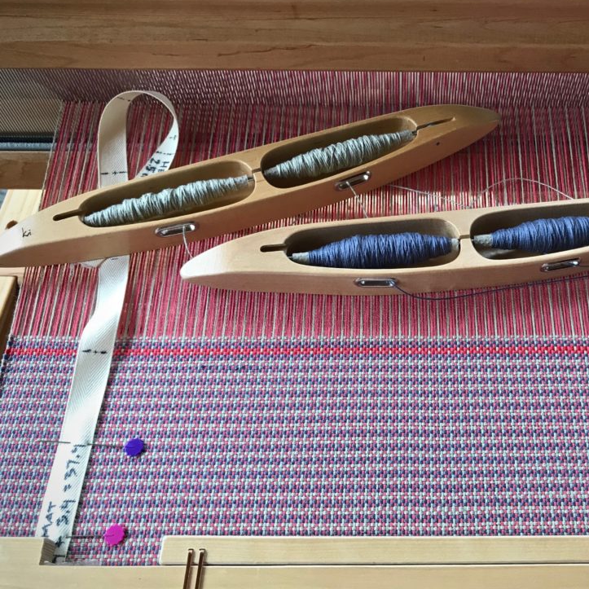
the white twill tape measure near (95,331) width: 2.2 cm.
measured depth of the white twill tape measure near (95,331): 74.0 cm.
